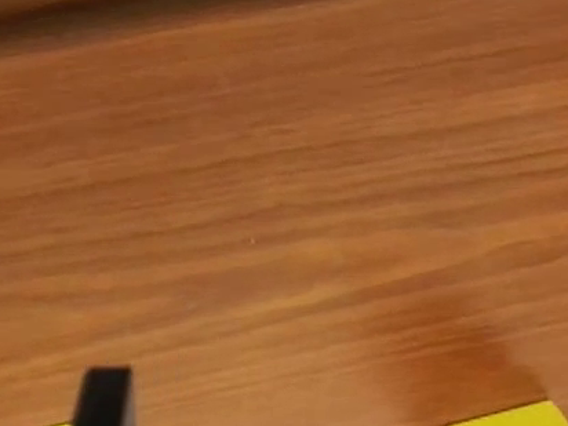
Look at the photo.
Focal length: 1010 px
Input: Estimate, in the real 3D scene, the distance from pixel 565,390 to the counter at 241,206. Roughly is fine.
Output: approximately 221 millimetres
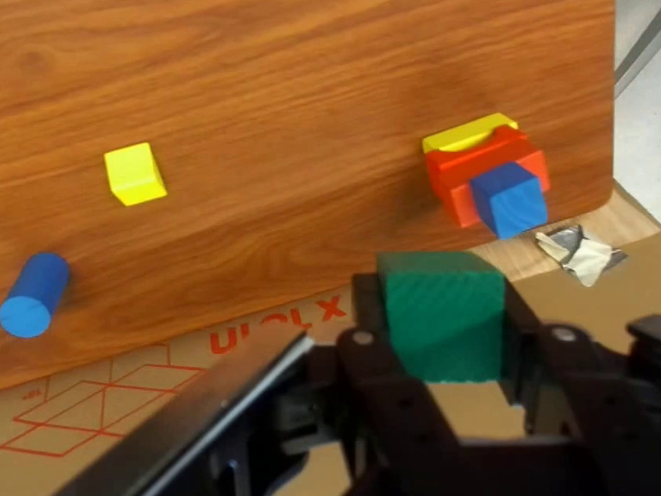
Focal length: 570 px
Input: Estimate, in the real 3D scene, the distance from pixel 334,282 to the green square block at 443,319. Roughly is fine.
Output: approximately 322 millimetres
